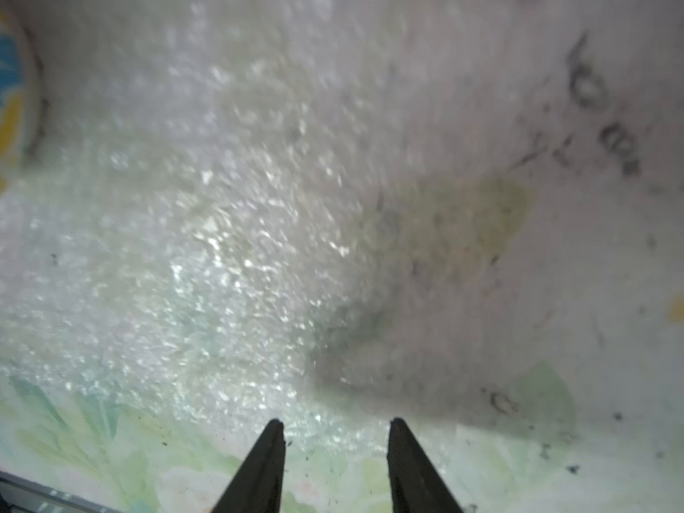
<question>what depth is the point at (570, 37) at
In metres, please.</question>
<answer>0.062</answer>
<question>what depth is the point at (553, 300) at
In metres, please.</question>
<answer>0.080</answer>
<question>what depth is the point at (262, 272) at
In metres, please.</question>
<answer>0.096</answer>
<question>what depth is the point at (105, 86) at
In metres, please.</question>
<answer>0.086</answer>
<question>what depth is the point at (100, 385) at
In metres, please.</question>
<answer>0.138</answer>
